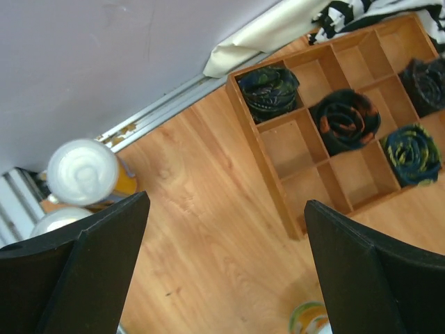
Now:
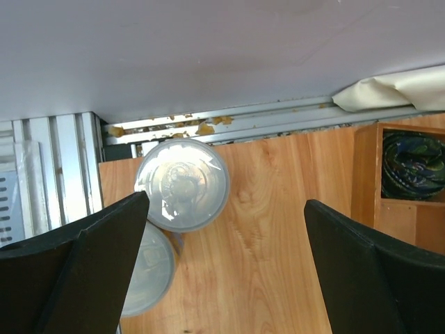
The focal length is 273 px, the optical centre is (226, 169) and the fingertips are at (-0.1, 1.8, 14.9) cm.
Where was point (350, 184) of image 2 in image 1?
[240, 126]
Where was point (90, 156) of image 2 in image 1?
[31, 200]
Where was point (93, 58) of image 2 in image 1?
out of view
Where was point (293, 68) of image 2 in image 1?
[147, 65]
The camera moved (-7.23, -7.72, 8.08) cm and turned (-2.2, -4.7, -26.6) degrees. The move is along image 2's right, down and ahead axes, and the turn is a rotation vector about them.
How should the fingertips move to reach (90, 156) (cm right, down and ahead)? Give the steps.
Same point in image 1: (31, 200)
Lens distortion: small
With the camera's turn undone = (31, 200) rotated by (2.2, 4.7, 26.6) degrees = (71, 107)
Disparity in y = 107 - 156 = -49 px
Pixels from centre = 107 - 169 = -62 px
Depth = (focal length * move down - pixels from centre * move ahead) / disparity = (273 * (-7.72) - (-62) * 8.08) / (-49) = (-2107.56 - (-500.96)) / (-49) = -1606.6 / (-49) = 32.8 cm
Right of the camera: about -16.5 cm
Down from the camera: about -1.6 cm
From the fingertips = (right, down, depth) - fingertips = (-16.5, -1.6, 32.8) - (-0.1, 1.8, 14.9) = (-16.4, -3.4, 17.9) cm
Between the fingers? no
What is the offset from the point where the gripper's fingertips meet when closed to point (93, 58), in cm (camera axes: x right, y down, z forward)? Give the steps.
Same point in image 1: out of view, so can't triangulate
Depth by eye: about 20.8 cm
Right of the camera: about -10.3 cm
Down from the camera: about -8.6 cm
From the fingertips = (right, down, depth) - fingertips = (-10.3, -8.6, 20.8) - (-0.1, 1.8, 14.9) = (-10.2, -10.4, 5.9) cm
Between the fingers? no
